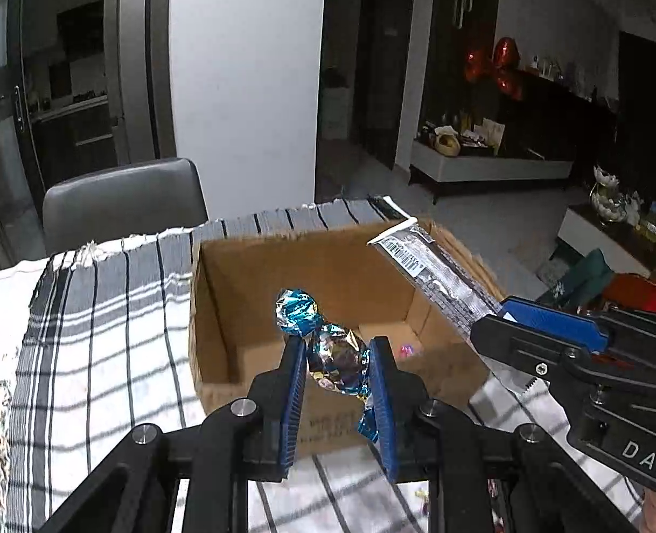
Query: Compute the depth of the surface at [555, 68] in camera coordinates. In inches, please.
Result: about 88.0 inches
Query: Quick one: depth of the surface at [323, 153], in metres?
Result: about 3.030 metres
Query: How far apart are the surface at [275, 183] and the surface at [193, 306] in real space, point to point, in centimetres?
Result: about 127.5 centimetres
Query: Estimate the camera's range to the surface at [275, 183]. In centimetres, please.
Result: about 141.5 centimetres
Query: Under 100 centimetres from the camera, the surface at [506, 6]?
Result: no
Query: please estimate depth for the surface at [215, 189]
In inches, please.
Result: about 52.2 inches
